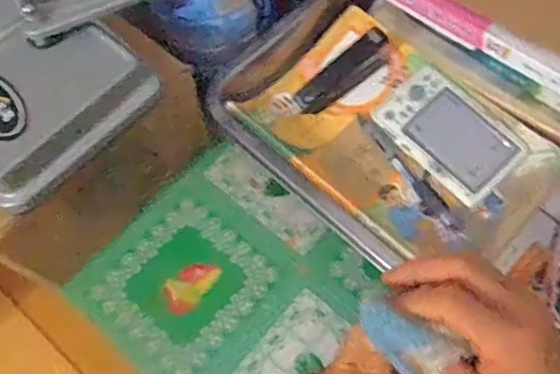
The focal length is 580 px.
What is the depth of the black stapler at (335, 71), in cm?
55.0
